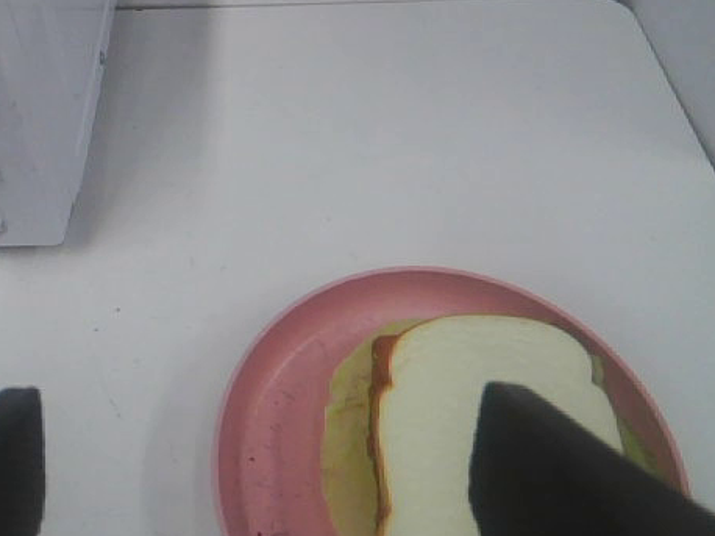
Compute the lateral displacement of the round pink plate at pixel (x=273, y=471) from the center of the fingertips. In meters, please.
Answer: Right by 0.012 meters
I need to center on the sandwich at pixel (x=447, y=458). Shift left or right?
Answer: Right
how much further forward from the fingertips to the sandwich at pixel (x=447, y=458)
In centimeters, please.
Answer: 17.1 centimeters
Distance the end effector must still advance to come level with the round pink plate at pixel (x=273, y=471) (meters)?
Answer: 0.210 meters
